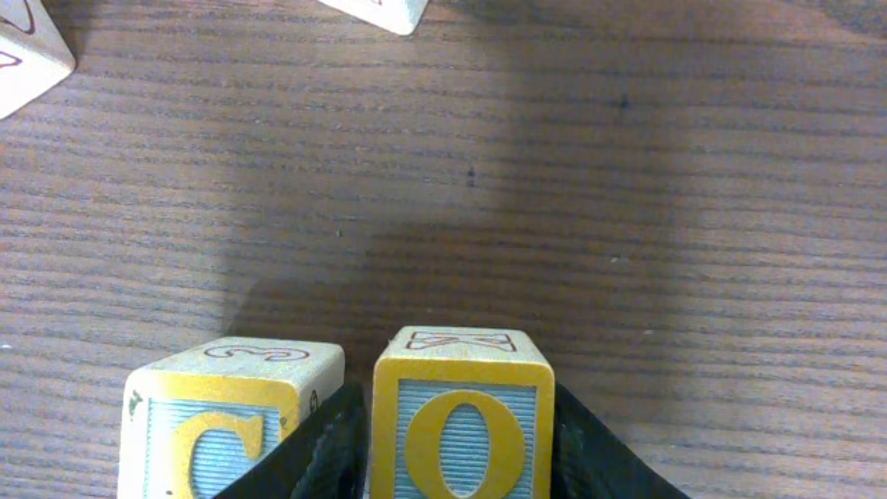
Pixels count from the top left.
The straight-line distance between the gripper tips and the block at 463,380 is 0.026 meters.
